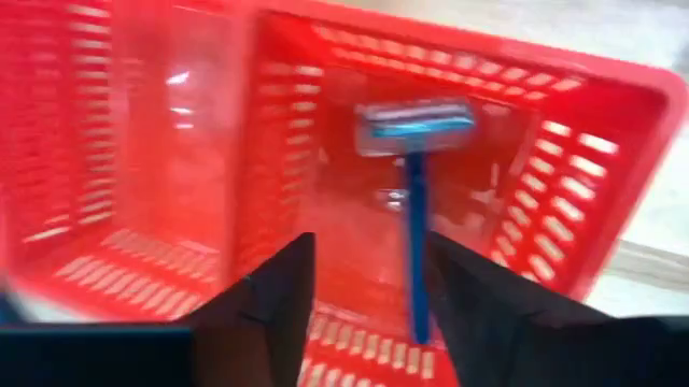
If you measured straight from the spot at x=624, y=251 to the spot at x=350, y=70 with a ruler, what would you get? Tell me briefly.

13.9 cm

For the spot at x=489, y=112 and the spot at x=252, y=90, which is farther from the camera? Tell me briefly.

Looks like the spot at x=489, y=112.

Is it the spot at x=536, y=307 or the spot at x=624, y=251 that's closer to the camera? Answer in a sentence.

The spot at x=536, y=307 is the nearer one.

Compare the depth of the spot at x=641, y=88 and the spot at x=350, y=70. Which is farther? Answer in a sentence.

The spot at x=350, y=70 is the more distant one.

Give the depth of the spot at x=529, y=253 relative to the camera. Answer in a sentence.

The camera is 12.7 cm from the spot at x=529, y=253.

